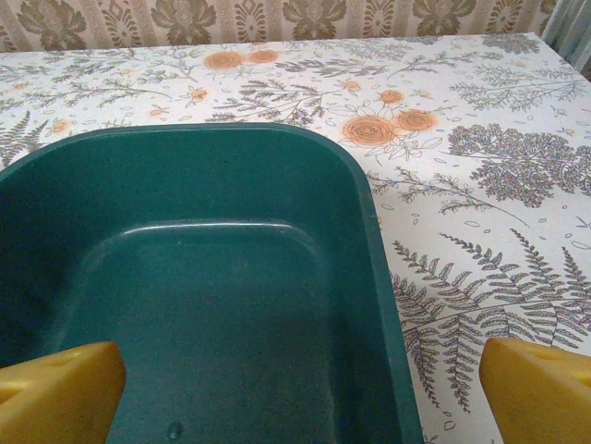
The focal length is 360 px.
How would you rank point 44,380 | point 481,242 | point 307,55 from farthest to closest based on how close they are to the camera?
point 307,55 > point 481,242 > point 44,380

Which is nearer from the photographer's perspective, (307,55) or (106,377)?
(106,377)

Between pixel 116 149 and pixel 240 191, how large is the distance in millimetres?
65

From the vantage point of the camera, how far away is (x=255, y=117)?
297 mm

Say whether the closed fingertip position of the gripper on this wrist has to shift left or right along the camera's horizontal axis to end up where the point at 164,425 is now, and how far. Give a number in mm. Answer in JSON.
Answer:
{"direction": "left", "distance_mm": 55}

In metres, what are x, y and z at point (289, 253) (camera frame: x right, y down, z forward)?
(-0.005, 0.018, 0.199)

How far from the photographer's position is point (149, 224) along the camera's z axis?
0.682ft

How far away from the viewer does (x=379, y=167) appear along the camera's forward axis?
0.253 meters

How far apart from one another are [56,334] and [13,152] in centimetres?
18.1

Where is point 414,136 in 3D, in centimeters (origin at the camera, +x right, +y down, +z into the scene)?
(8.9, -6.5, 27.6)

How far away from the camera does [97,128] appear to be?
29.3 cm

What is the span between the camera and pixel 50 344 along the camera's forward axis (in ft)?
0.548

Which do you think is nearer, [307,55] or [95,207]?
[95,207]

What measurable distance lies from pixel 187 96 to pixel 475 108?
0.248m

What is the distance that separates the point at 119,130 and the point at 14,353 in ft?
0.361

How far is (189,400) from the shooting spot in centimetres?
15.1

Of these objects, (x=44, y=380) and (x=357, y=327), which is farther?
(x=357, y=327)

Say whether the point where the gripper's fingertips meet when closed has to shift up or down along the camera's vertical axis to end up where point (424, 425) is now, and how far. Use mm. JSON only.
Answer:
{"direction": "down", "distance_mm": 48}

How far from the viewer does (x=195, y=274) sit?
0.631 ft

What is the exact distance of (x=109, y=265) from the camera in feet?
0.642

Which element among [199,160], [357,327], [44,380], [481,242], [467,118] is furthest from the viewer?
[467,118]

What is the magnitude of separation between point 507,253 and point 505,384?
13.9cm

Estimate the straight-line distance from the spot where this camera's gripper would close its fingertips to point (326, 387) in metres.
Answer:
0.069

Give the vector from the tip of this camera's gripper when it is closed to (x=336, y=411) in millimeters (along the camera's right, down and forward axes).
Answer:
(14, 41, 52)

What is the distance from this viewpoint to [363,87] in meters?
0.325

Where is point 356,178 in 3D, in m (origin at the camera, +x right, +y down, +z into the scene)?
(0.024, -0.017, 0.148)

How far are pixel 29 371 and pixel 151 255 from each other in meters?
0.128
